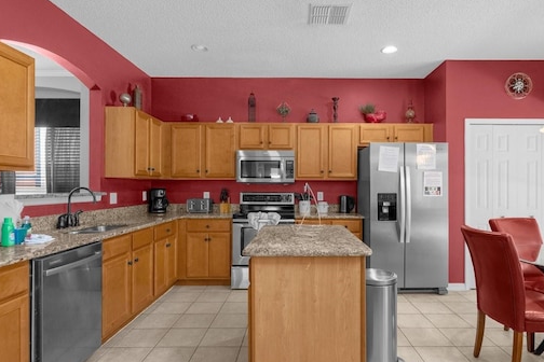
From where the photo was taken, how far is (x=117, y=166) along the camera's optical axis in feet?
12.9

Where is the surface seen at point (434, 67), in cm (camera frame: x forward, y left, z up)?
(448, -214, 150)

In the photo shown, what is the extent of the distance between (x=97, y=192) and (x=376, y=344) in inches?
123

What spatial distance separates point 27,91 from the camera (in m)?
2.36

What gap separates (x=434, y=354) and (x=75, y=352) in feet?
8.41

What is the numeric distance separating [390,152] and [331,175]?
92cm

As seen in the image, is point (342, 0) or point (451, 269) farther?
point (451, 269)

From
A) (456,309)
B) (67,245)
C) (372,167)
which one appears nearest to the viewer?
(67,245)

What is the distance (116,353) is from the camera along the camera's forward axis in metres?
2.74

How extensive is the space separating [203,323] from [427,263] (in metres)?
2.64

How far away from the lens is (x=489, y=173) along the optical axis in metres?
4.15

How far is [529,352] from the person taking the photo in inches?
101

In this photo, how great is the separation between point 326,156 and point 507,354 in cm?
298

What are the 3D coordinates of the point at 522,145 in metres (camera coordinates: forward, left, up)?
(4.10, -3.09, 0.43)

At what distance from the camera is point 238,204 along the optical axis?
5.09m

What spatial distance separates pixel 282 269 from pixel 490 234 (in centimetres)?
139

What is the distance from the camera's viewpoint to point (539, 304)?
86.5 inches

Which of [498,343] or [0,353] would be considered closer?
[0,353]

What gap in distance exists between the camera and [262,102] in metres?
5.12

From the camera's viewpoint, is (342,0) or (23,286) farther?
(342,0)

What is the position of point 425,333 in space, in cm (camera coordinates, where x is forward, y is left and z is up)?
(296, -136, -135)

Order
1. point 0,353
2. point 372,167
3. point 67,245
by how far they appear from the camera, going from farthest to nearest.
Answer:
point 372,167 → point 67,245 → point 0,353

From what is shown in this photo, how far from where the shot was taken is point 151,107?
5223mm
